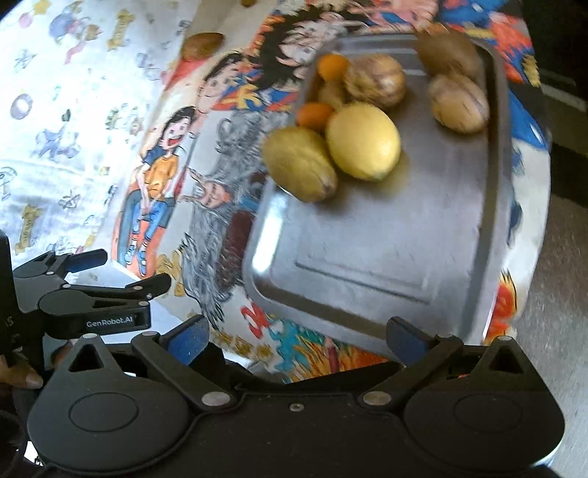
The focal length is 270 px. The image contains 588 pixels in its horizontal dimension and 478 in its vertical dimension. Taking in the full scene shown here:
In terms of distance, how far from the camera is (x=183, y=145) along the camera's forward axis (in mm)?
345

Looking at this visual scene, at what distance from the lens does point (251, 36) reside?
32.6 cm

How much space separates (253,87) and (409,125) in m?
0.204

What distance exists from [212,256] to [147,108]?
0.919 feet

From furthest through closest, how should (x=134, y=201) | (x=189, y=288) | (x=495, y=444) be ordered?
(x=134, y=201), (x=189, y=288), (x=495, y=444)

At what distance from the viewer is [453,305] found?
17.5 cm

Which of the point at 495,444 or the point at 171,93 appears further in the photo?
the point at 171,93

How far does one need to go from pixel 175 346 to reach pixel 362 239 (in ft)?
0.537

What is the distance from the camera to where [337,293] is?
21.9 centimetres

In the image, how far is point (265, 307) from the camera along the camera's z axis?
232mm

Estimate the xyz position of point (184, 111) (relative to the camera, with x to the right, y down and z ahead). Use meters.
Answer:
(-0.174, -0.222, 0.363)

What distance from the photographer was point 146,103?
1.095 feet

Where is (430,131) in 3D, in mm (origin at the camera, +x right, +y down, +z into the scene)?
(113, -102, 196)

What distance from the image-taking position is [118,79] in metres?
0.271

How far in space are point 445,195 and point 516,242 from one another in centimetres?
6.8

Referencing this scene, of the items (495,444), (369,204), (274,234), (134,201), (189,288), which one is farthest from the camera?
(134,201)

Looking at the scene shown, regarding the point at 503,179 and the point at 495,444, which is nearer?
the point at 495,444

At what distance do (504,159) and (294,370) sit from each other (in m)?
0.244

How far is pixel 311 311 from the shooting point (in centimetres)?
21.6

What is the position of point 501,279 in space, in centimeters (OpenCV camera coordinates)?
(14.8, 1.9, 15.8)

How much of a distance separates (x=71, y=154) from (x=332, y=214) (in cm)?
35.4

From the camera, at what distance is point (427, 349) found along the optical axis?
8.6cm
